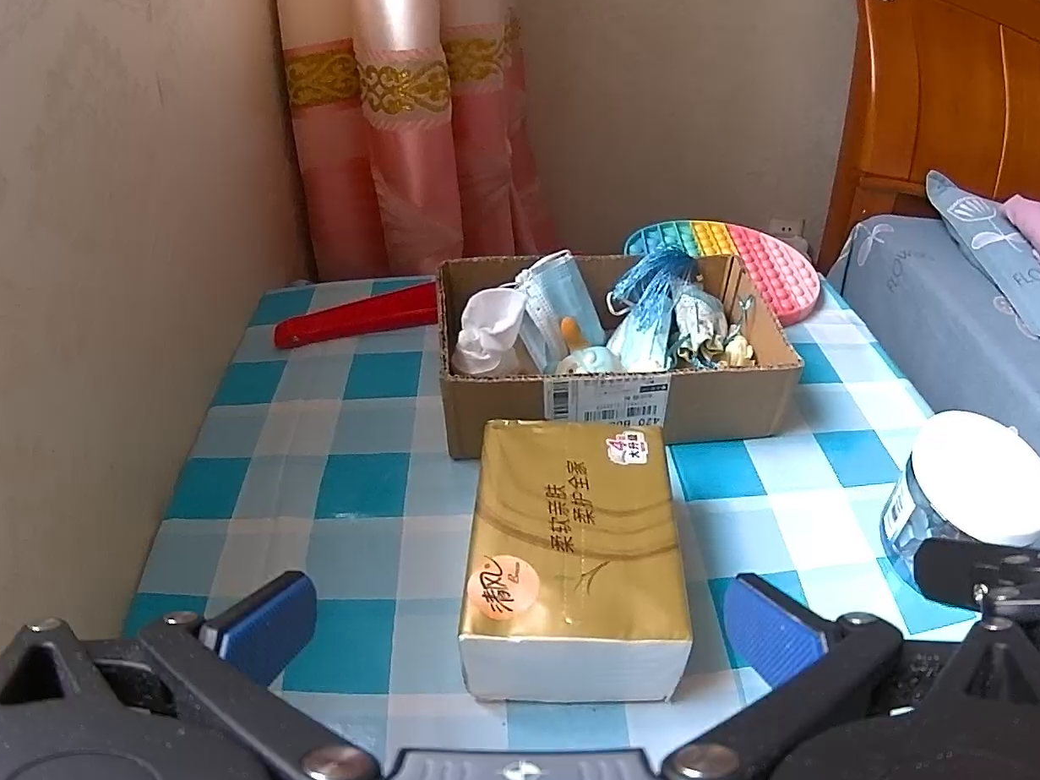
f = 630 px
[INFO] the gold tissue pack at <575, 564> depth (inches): 10.4
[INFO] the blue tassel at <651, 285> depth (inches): 17.4
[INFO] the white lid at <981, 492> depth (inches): 10.8
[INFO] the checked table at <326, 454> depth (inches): 16.0
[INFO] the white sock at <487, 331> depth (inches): 14.8
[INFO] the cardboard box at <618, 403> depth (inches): 14.7
